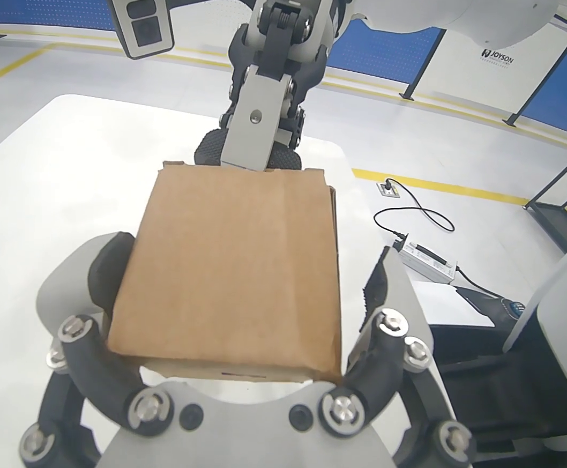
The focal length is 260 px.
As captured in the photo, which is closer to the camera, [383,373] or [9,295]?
[383,373]

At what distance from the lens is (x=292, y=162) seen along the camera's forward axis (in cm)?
14.4

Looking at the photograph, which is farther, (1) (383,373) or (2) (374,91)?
(2) (374,91)

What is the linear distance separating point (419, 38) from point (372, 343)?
11.093 feet

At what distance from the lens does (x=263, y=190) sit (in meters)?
0.117

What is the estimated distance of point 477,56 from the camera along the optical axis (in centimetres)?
275.0

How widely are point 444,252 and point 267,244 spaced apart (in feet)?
5.166

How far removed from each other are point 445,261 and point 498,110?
10.242 ft

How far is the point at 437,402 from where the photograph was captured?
0.077 metres

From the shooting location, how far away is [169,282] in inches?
3.54

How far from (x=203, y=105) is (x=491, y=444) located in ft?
7.170

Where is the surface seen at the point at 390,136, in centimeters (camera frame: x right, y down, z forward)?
(88.4, -81.0, 223.3)

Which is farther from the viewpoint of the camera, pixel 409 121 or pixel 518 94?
pixel 518 94

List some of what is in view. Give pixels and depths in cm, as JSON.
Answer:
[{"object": "carton", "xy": [234, 282], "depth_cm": 9.4}]

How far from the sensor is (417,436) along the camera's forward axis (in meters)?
0.073

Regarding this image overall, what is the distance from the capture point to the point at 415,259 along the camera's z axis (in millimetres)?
1219

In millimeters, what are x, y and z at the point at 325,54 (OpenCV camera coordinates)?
(22, -93, 134)

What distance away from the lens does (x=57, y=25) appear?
2.069m
